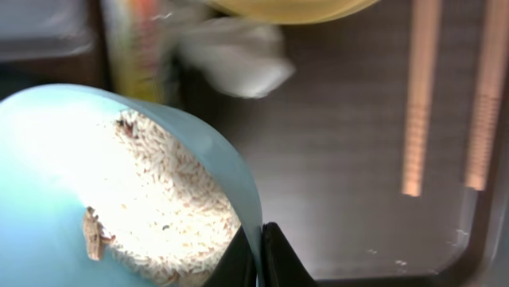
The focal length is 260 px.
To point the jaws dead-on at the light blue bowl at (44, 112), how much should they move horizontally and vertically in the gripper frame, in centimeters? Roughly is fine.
left by 8 centimetres and up by 4 centimetres
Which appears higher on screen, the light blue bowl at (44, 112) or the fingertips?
the light blue bowl at (44, 112)
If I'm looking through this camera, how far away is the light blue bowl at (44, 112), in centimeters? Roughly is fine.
10 centimetres
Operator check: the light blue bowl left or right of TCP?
left
